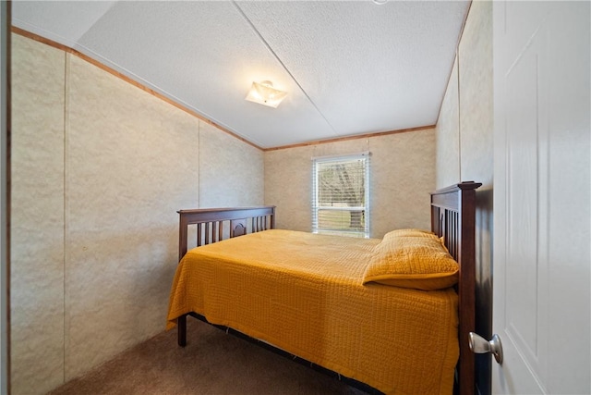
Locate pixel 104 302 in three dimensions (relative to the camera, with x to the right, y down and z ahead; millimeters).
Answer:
(-1532, 846, 1593)

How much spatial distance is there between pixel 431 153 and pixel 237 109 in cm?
242

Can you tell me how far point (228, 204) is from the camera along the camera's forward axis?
2.82m

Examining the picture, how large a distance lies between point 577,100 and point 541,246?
25 cm

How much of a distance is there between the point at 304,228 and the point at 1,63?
3095 millimetres

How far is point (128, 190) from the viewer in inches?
68.2

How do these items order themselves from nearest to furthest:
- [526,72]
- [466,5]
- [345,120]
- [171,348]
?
[526,72], [466,5], [171,348], [345,120]

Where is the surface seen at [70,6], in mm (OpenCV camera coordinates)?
(-1271, -1076, 1121)

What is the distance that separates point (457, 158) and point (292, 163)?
230cm

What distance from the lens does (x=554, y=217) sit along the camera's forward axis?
13.3 inches

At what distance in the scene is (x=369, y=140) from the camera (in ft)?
9.32

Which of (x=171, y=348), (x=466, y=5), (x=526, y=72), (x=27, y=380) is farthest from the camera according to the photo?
(x=171, y=348)

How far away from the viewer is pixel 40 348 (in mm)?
1294

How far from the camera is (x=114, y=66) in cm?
158

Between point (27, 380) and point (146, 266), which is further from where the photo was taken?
point (146, 266)

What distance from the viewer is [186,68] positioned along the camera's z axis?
1591mm

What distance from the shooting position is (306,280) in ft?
3.79

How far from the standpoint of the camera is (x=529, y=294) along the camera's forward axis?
408 mm

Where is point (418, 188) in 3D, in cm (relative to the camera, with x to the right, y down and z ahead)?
(160, -12, 257)

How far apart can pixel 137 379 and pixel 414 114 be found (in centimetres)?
343

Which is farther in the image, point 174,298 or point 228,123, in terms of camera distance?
point 228,123

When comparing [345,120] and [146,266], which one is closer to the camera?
[146,266]

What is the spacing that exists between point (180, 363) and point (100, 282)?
35.3 inches
